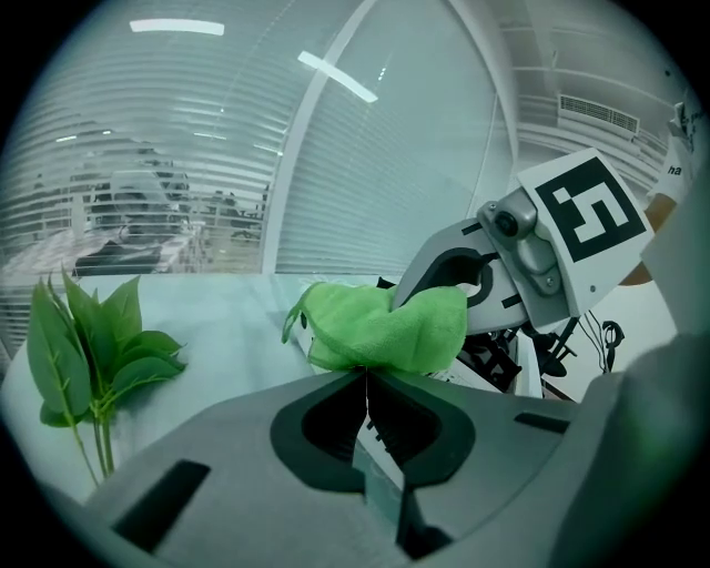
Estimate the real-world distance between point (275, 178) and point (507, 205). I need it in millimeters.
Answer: 403 millimeters
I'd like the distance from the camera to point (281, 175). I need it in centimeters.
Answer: 30.6 centimeters
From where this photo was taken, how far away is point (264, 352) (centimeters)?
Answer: 18.0 centimeters
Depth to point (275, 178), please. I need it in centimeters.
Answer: 30.9 centimeters
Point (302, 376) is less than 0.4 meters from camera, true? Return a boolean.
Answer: true
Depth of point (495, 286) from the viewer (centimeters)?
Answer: 10.1 centimeters
